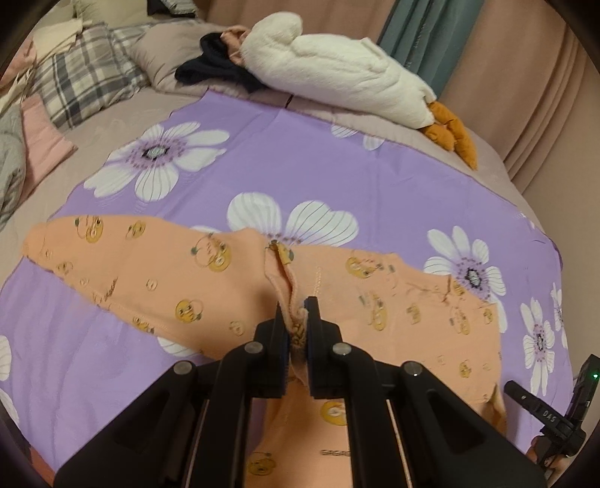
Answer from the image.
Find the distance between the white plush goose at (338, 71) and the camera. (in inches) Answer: Close to 14.5 inches.
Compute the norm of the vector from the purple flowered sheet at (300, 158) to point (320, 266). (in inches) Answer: The distance is about 8.7 inches.
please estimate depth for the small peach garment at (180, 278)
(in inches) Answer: Somewhere near 7.8 inches.
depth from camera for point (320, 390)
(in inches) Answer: Maybe 2.5 inches.
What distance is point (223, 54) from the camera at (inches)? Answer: Roughly 15.7 inches from the viewpoint.
